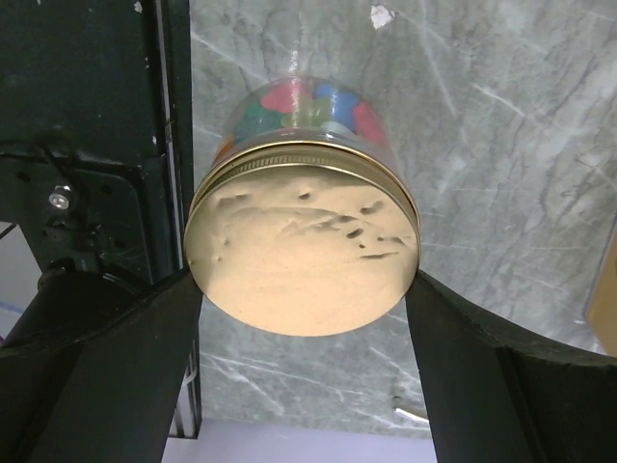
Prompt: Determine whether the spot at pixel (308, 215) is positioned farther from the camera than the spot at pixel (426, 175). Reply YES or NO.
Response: NO

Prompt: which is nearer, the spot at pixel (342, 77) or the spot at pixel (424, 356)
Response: Checking the spot at pixel (342, 77) against the spot at pixel (424, 356), the one with less depth is the spot at pixel (424, 356).

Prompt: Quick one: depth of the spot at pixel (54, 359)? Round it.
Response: Looking through the camera, the spot at pixel (54, 359) is about 7 centimeters away.

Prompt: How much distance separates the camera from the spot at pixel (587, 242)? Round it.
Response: The estimated depth of the spot at pixel (587, 242) from the camera is 22 centimeters.

